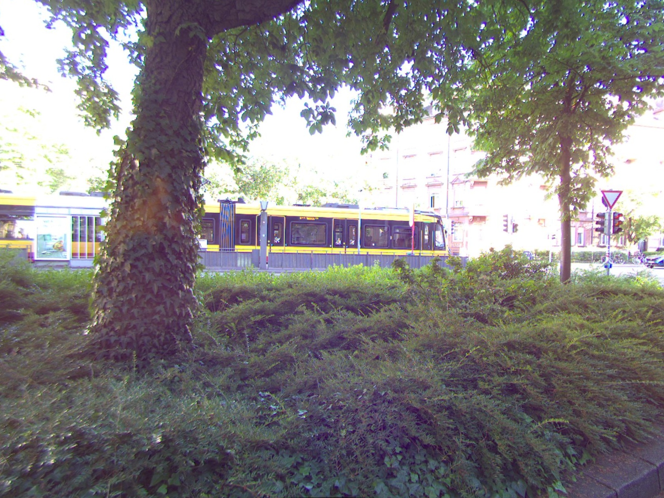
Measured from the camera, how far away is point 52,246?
17.5 metres

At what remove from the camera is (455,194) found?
46083 mm

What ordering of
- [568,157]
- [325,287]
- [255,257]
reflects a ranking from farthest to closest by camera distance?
[255,257] → [568,157] → [325,287]

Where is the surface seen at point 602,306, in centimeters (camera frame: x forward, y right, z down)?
(554, 367, 74)

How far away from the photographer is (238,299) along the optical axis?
5804 millimetres

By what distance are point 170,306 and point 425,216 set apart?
2160cm

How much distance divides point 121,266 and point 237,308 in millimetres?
1583

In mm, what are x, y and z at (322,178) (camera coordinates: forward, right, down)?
(41716, -960, -6940)

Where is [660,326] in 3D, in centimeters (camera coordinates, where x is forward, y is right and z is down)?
(474, 381, 86)

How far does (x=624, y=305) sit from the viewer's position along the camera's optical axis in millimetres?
5250

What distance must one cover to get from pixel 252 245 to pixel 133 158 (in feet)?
60.5

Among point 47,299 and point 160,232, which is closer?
point 160,232

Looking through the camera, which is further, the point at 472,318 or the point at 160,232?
the point at 472,318

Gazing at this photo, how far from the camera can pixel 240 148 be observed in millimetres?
7225

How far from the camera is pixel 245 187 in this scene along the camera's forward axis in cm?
3721

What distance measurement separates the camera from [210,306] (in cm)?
577

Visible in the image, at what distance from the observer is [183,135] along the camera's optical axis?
352cm

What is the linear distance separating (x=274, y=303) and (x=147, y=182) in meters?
2.26

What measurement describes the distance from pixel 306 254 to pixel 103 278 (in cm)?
1680

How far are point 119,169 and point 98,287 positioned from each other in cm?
94

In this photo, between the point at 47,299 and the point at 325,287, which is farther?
the point at 325,287

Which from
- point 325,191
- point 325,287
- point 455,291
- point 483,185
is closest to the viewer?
point 325,287

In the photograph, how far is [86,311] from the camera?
331 centimetres
